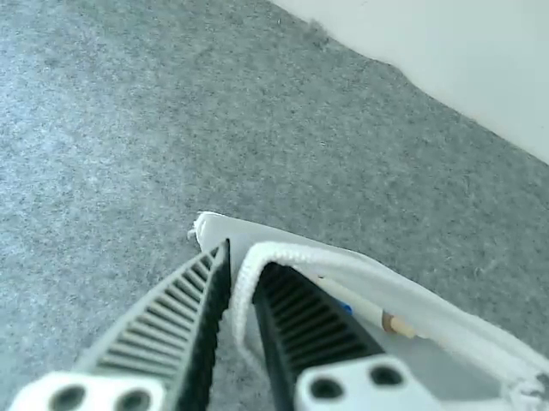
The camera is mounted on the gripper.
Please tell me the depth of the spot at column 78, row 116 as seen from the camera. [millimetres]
328

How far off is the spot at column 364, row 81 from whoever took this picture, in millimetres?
387

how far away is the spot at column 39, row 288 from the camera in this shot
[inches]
10.5

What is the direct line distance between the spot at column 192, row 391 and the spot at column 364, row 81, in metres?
0.364

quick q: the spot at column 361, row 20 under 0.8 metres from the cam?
yes

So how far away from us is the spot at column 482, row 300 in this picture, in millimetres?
306

